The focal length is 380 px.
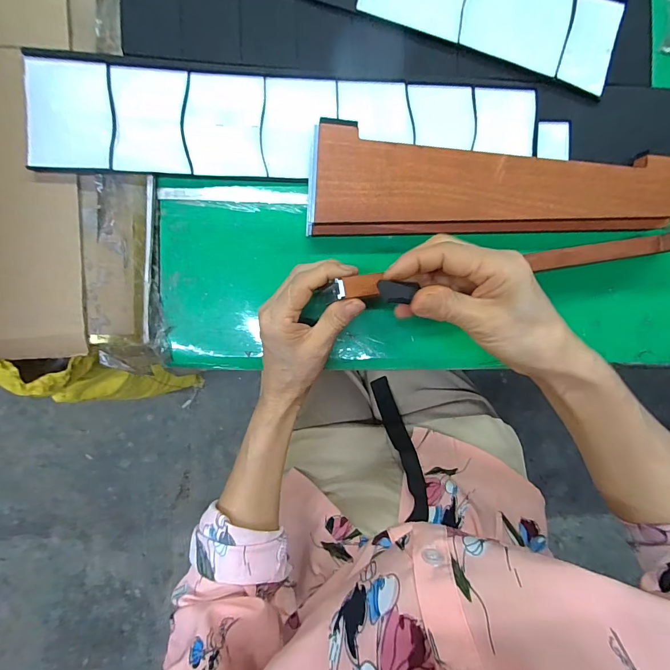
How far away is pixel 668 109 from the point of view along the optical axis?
14.66 inches

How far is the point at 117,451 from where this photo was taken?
0.975 metres

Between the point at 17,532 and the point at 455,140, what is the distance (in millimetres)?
1283

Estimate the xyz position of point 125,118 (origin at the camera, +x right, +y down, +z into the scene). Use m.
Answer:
(-0.177, -0.183, 0.317)

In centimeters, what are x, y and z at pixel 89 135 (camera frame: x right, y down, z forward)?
(-20.2, -16.5, 31.0)

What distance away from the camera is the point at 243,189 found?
13.30 inches

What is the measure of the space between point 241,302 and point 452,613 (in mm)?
270

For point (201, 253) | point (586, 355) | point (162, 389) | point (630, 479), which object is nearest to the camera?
point (586, 355)

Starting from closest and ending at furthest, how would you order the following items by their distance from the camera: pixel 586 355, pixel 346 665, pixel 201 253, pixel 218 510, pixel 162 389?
1. pixel 346 665
2. pixel 586 355
3. pixel 218 510
4. pixel 201 253
5. pixel 162 389

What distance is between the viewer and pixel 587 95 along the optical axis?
361mm

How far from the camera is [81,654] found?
98.3 centimetres

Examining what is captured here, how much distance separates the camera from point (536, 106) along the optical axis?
0.361m

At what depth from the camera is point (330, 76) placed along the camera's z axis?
0.341 metres

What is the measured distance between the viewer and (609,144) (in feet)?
1.192

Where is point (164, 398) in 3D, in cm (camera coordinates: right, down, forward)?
(-44.3, 16.3, 97.3)

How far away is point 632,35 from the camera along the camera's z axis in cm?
36.4

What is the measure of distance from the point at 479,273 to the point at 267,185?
213 mm

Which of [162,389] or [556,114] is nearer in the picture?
[556,114]

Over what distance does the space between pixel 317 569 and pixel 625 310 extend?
1.308ft

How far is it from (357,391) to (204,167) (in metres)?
0.341

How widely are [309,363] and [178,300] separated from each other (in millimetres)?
139

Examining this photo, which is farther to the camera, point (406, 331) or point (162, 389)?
point (162, 389)

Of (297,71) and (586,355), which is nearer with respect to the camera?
(586,355)
